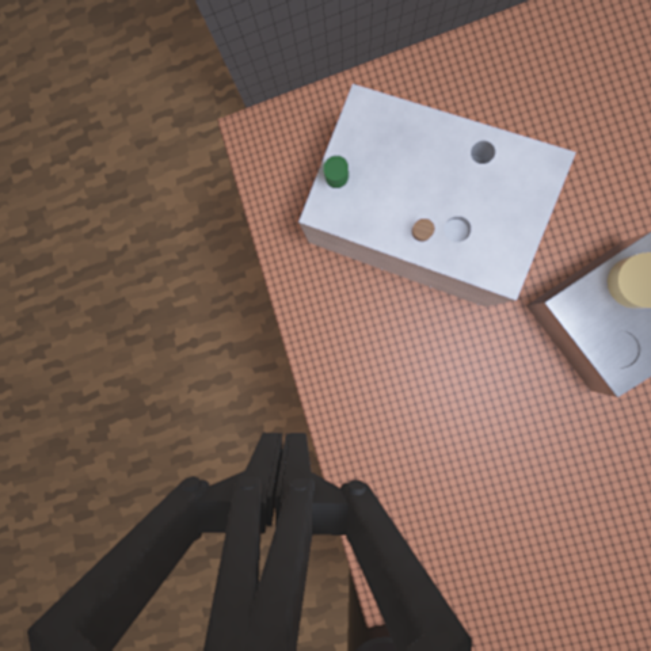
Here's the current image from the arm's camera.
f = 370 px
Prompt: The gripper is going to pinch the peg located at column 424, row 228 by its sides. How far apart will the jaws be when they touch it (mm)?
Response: ~19 mm

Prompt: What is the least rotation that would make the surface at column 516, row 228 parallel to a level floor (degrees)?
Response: ~0 deg

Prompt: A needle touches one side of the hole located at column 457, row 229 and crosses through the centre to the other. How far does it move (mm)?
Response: ~23 mm

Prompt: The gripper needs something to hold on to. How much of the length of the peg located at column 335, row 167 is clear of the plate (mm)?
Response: ~18 mm

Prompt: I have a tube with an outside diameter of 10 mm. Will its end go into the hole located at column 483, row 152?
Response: yes

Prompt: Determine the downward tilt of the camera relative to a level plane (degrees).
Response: ~85 deg

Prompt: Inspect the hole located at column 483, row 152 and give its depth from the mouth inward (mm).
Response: ~28 mm

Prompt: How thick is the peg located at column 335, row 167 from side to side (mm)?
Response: ~22 mm

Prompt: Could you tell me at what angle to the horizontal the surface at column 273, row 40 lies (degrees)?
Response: ~90 deg

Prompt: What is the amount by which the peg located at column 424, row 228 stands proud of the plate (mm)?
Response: ~9 mm

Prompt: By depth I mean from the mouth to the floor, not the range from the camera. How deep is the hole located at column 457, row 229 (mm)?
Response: ~10 mm

